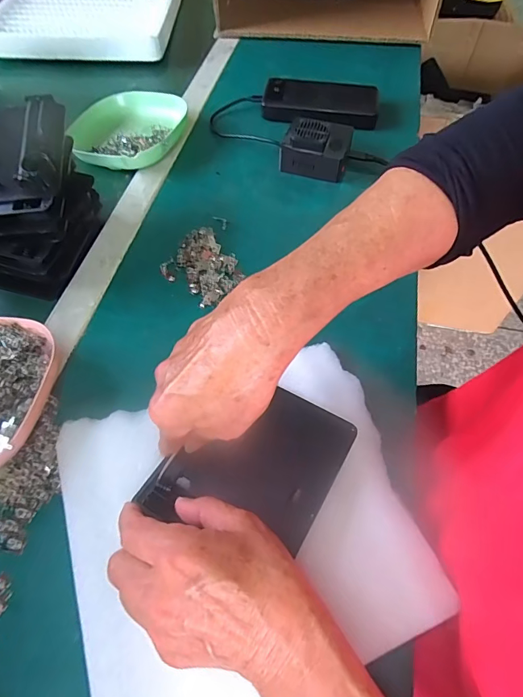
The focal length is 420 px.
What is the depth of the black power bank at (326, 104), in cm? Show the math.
Opposite edges: (262, 99), (378, 110)
True span ≈ 16.3 cm
Span in pixels = √((378 − 262)² + (110 − 99)²) = 117 px
Distance from the camera = focal length × true span / span in pixels = 420 × 16.3 / 117 = 58.5 cm
